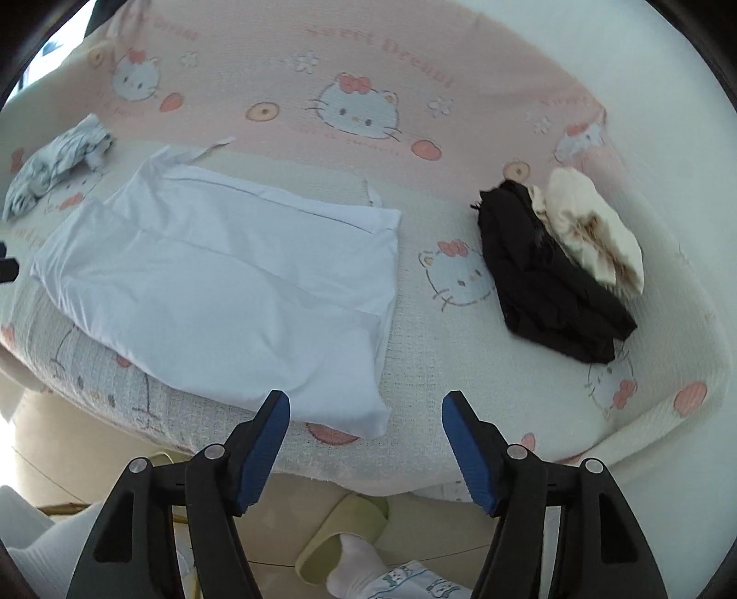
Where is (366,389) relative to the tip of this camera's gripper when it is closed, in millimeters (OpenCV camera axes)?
(-2, 13, 62)

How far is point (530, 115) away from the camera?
447mm

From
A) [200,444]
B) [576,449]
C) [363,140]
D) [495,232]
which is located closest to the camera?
[200,444]

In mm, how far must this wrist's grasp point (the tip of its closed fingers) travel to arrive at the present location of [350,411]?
61

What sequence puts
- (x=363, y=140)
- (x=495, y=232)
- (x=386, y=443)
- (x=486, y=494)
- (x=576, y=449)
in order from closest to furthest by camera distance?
(x=486, y=494), (x=386, y=443), (x=576, y=449), (x=495, y=232), (x=363, y=140)

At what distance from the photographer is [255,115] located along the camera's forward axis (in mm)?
429

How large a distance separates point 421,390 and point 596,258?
0.256 m

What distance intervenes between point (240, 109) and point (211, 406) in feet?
1.883

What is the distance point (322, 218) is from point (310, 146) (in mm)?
208

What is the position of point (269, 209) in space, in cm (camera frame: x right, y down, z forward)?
(-11.9, -12.9, 30.8)

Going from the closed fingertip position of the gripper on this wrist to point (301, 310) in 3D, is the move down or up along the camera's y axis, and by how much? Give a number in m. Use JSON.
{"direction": "up", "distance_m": 0.042}

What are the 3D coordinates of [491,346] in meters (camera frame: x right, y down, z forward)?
(0.136, 0.032, 0.290)

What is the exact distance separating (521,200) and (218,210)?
37.4 cm

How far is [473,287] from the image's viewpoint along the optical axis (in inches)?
13.11

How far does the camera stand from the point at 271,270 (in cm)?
25.0

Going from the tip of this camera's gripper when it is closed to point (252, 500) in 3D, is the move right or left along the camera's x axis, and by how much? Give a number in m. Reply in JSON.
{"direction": "left", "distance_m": 0.035}

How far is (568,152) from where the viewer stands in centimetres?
44.5

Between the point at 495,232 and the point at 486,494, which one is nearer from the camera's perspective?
the point at 486,494

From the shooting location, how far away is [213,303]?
20.3 centimetres

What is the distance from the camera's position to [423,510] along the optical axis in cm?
47.9

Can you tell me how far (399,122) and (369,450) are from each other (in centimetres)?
59.7

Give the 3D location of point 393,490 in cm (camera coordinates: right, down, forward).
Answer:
(2.3, 15.6, 22.2)

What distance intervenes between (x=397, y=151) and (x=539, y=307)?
1.340ft

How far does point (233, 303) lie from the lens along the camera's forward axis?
20.9 cm

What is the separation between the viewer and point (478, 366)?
0.891 ft

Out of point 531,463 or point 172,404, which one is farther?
point 172,404

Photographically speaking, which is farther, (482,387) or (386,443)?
(482,387)
